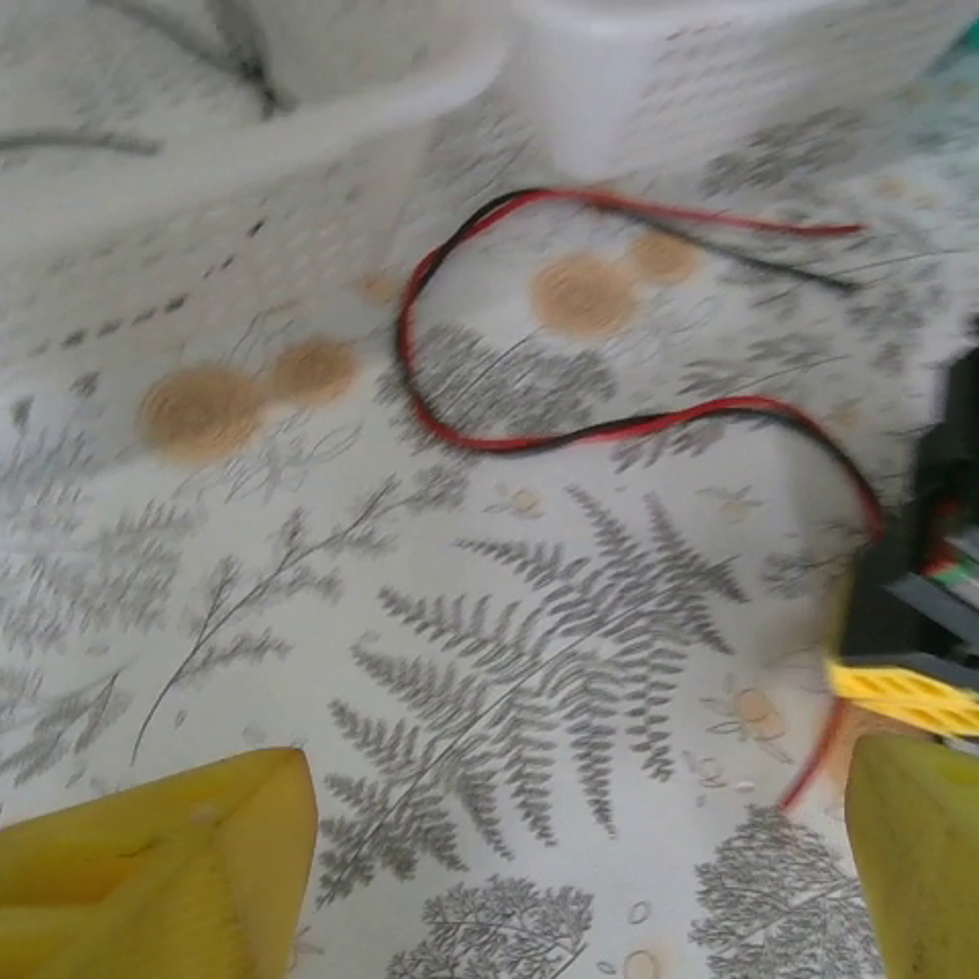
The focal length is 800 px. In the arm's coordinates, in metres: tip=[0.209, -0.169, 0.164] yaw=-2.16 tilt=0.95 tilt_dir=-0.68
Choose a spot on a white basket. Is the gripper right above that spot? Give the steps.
White basket: pixel (633, 86)
Spot straight below the gripper: (515, 860)
Error right in the image ≈ 0.030 m
Error up in the image ≈ 0.228 m
Image right, in the arm's axes = (cos(yaw), sin(yaw)) = (cos(-2.16), sin(-2.16)) = (-0.556, -0.831)
Image up, in the arm's axes = (-sin(yaw), cos(yaw)) = (0.831, -0.556)
Move = error right * image right + error up * image up = 0.030 * (-0.556, -0.831) + 0.228 * (0.831, -0.556) = (0.173, -0.152) m
Target = tip + move = (0.209, -0.169) + (0.173, -0.152) = (0.382, -0.321) m
Length of the move = sqrt(0.173^2 + (-0.152)^2) = 0.230 m
Lined up (within 0.02 m)? 0.230 >= 0.02, so no
